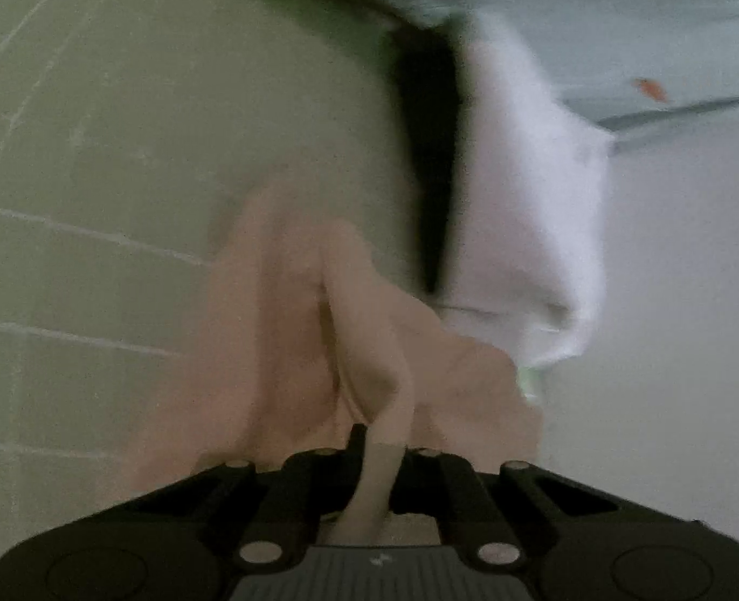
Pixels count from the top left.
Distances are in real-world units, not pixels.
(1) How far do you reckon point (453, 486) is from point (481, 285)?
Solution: 8 in
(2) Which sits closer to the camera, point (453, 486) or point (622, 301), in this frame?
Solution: point (453, 486)
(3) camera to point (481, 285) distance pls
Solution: 11 in
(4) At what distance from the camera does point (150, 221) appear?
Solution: 6 in
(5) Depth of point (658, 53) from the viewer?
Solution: 12 in
